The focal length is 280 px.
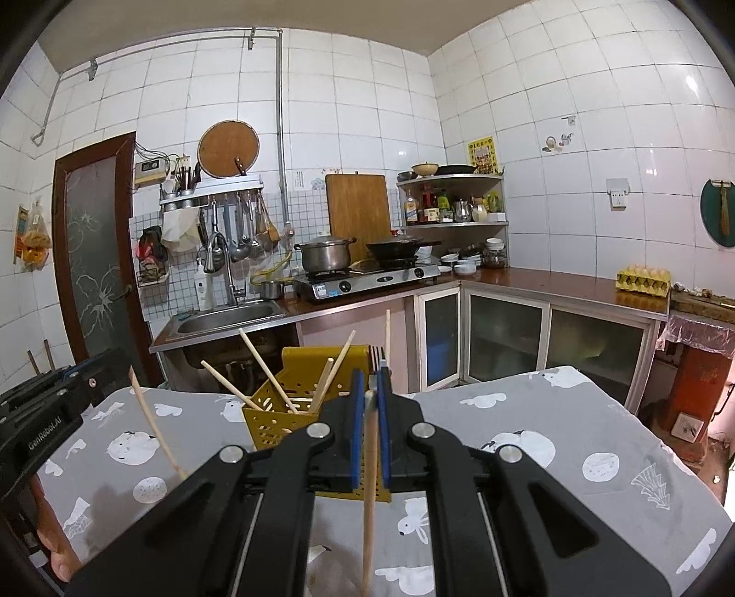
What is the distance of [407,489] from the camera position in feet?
0.217

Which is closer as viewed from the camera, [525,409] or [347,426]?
[347,426]

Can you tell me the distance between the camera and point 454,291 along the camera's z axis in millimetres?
1517

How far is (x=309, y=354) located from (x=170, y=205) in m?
1.413

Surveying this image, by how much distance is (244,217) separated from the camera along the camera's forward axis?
1426 millimetres

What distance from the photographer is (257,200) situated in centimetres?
144.2

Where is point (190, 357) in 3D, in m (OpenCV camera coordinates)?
(-0.749, 0.236, 1.008)

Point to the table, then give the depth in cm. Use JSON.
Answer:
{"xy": [551, 413], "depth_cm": 35.6}

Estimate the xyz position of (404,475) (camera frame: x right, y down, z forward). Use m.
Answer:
(0.010, 0.046, 0.065)

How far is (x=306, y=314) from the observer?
1.118 meters

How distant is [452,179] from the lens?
170.7cm

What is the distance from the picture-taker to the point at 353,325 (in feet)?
4.238

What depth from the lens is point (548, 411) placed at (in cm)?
36.4

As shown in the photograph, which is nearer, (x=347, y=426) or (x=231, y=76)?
(x=347, y=426)

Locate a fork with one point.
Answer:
[377,356]

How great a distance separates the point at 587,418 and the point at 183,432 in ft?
2.224

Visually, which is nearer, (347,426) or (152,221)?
(347,426)

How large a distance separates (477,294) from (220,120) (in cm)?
181.4

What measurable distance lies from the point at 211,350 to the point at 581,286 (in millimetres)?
1705
